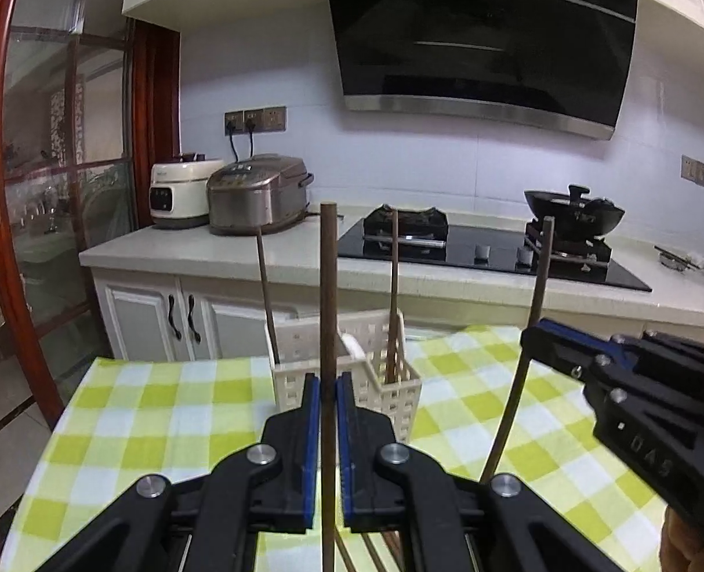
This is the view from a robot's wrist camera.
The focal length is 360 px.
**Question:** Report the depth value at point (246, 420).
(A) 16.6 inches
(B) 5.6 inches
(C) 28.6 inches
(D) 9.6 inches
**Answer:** A

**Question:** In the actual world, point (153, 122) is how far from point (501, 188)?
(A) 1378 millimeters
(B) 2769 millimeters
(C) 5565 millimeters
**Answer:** A

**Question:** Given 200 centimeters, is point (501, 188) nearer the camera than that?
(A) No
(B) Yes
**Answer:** B

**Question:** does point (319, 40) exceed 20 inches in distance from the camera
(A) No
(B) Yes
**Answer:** B

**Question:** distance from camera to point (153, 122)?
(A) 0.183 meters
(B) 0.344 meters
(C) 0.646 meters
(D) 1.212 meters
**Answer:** D

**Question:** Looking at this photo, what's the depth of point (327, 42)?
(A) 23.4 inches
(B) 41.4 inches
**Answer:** B

